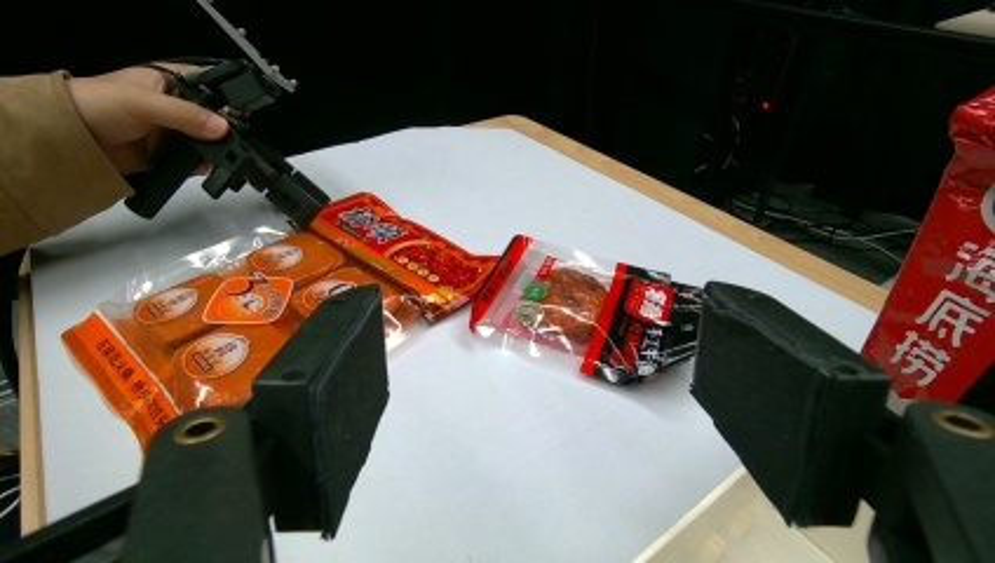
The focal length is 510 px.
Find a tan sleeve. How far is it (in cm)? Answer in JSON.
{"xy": [64, 181], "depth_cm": 36.5}
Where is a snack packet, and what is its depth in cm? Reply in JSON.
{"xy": [601, 310], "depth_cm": 35.1}
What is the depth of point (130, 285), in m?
0.376
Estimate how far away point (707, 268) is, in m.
0.428
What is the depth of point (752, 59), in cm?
177.0
